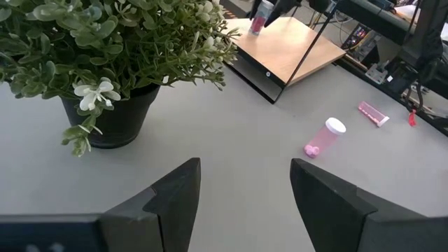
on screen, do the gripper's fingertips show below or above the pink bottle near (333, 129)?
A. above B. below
B
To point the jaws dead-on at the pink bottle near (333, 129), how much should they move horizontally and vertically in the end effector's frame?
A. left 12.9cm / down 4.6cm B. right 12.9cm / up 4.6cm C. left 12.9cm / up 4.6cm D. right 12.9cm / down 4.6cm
D
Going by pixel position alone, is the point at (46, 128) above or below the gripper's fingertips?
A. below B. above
B
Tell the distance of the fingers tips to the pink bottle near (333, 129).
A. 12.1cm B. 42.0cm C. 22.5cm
C
